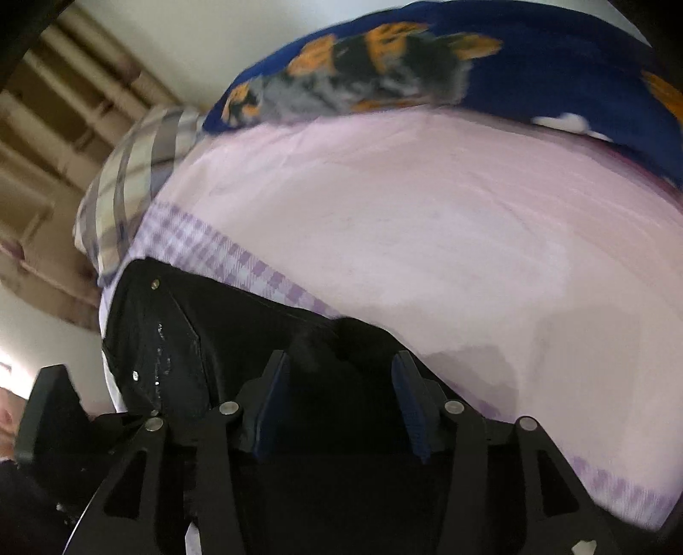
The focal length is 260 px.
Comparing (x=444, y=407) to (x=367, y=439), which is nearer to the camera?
(x=444, y=407)

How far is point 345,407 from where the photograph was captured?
125 millimetres

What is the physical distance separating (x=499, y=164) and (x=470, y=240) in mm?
78

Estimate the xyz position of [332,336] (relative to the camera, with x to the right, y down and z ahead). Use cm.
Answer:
(-0.4, 2.7, 14.7)

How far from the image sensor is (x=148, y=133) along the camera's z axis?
18.36 inches

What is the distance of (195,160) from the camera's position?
389 mm

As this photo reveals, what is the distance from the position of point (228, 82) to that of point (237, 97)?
1.052 ft

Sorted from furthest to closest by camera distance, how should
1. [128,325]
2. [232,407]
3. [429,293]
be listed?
[128,325] → [429,293] → [232,407]

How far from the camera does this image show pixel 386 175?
0.200m

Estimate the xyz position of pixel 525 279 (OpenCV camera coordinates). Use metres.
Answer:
(0.109, -0.006, 0.126)

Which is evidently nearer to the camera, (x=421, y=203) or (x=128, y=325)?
(x=421, y=203)

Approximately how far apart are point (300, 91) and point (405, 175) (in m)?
0.190

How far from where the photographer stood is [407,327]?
0.482ft

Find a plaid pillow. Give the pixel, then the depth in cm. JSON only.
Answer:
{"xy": [132, 170], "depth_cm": 44.3}

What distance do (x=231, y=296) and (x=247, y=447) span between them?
13.9 centimetres

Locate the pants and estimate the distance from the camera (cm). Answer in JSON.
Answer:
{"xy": [239, 342], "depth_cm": 15.7}

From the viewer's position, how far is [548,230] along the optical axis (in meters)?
0.128

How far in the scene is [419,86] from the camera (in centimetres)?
18.3

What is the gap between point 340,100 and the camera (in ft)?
0.797
